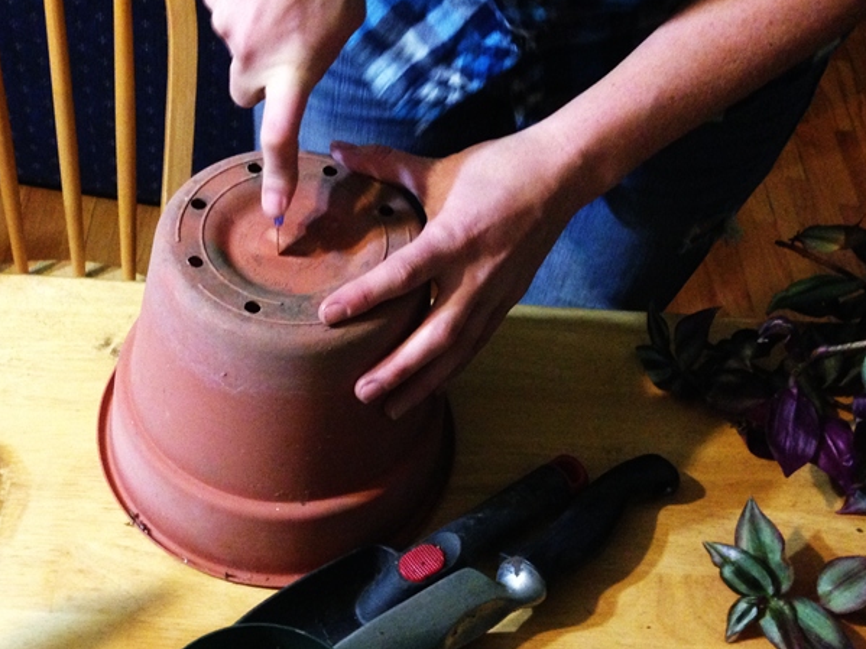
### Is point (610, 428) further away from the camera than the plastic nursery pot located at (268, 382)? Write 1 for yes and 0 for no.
1

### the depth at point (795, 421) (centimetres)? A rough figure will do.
About 94 centimetres from the camera.

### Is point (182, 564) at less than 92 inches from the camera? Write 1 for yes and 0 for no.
1

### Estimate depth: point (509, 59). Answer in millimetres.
Maybe 1005 millimetres.

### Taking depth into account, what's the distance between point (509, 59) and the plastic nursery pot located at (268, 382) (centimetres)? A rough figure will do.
30 centimetres or so.

